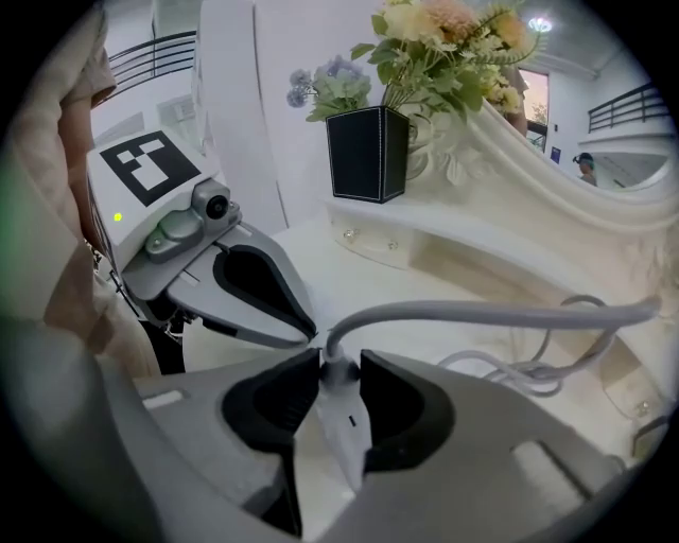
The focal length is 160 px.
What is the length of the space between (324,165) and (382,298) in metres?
0.46

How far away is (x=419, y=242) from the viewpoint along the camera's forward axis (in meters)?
0.22

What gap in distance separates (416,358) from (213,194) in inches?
8.49

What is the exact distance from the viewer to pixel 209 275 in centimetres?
8.7

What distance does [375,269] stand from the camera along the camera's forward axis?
0.24 m

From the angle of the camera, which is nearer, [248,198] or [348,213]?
[348,213]

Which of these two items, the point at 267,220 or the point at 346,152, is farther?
the point at 267,220

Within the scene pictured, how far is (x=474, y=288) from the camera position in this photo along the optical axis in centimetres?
19.3

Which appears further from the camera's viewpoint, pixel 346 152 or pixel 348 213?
pixel 348 213

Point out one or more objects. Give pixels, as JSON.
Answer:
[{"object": "white plug", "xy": [343, 415]}, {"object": "grey cable", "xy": [477, 314]}]

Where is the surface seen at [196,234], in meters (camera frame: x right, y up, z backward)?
(-0.096, 0.023, -0.085)

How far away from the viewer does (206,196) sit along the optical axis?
3.16 inches

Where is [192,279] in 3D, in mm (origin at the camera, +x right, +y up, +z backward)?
(-92, -6, -79)

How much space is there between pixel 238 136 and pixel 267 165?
0.683 feet

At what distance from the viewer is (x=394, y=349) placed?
146mm

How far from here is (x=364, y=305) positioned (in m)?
0.19

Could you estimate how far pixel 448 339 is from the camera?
146 mm

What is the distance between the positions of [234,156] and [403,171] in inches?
31.05
